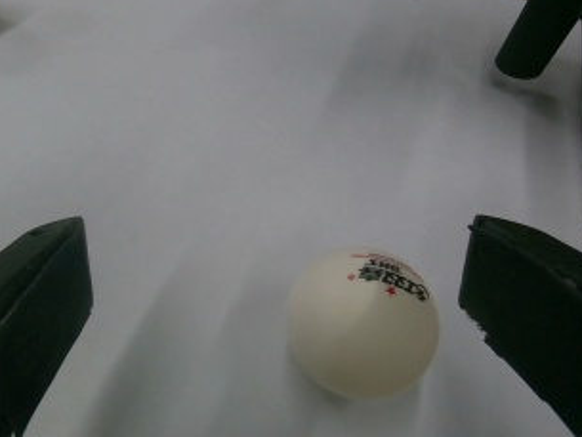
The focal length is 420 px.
Measure the width of the white table tennis ball seen at (363, 312) from the image. Answer: ~1.5 inches
I want to know how far the white table tennis ball seen at (363, 312) is from the camera. Answer: ~3.9 inches
